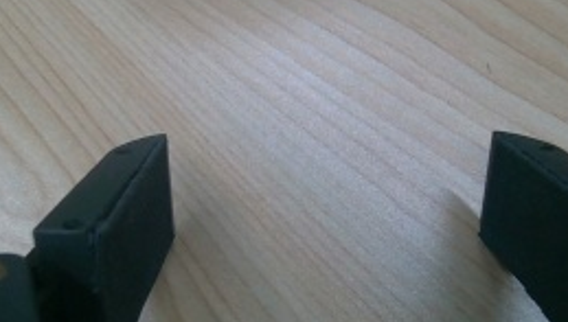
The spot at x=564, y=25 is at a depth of 130 mm.
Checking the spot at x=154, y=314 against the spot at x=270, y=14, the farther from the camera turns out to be the spot at x=270, y=14.
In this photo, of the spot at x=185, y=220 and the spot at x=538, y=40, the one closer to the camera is the spot at x=185, y=220.
